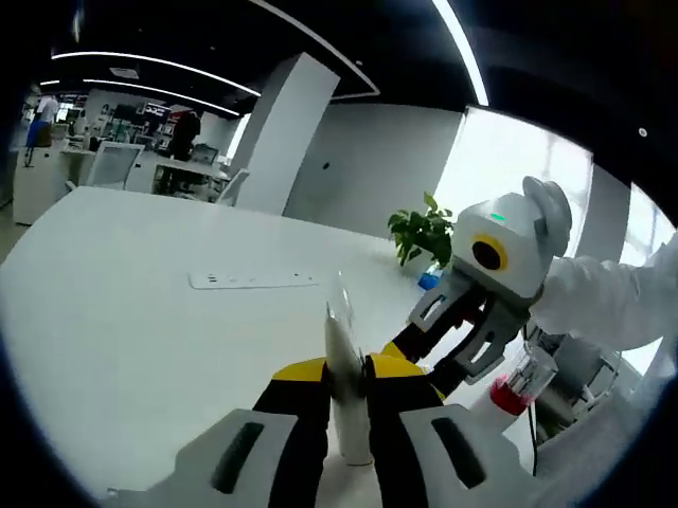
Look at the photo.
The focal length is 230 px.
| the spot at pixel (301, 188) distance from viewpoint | 370.3 centimetres. |
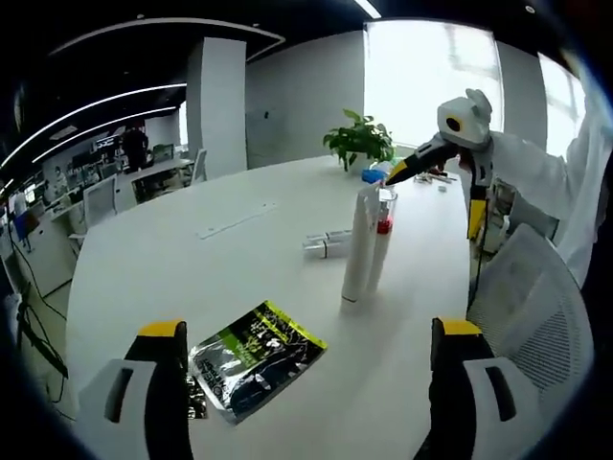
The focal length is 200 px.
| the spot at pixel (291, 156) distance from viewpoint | 318.8 centimetres. |
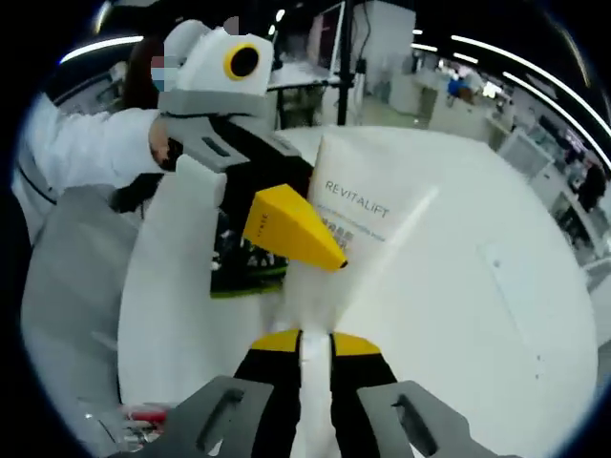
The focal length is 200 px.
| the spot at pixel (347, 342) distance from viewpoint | 9.4 centimetres. |
